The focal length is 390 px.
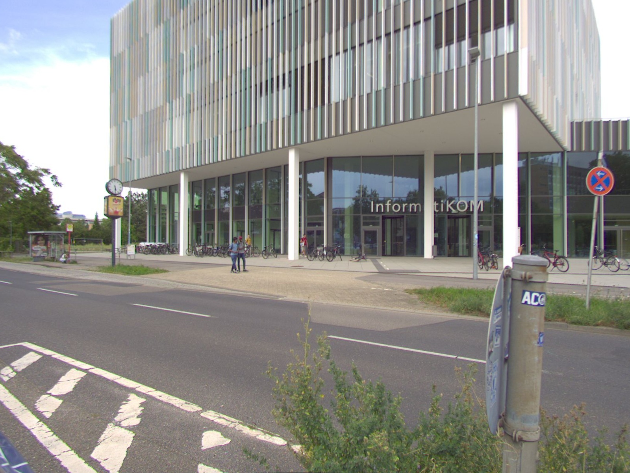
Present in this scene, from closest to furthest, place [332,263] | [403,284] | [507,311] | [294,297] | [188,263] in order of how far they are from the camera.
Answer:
[507,311], [294,297], [403,284], [332,263], [188,263]

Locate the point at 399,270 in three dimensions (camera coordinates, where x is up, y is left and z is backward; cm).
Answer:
(-168, -427, -2022)

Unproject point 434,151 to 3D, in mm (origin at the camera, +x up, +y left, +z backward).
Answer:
(6173, -8898, -29646)

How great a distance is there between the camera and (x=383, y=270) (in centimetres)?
1991

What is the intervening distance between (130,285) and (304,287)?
7.64m

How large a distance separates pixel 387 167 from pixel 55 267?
2775 cm

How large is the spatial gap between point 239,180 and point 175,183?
8072 mm

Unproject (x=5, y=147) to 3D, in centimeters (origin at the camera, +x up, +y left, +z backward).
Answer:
(1130, 4051, -4977)

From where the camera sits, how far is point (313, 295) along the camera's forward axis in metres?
12.2

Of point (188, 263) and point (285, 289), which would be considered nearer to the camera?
point (285, 289)

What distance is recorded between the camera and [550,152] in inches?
1186

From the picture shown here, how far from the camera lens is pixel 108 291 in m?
13.3

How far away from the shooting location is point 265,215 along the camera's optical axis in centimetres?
3640

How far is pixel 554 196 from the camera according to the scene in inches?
1189

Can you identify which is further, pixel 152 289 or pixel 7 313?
pixel 152 289

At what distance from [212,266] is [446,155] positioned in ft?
64.0

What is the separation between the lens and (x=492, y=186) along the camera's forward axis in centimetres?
3055

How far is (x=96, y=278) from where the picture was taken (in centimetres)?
1951

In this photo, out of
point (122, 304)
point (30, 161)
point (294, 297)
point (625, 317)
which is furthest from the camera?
point (30, 161)

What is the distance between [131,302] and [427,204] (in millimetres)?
23611

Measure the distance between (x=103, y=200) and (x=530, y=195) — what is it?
29.6 metres

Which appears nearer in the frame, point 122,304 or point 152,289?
point 122,304

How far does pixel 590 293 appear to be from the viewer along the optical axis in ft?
38.3
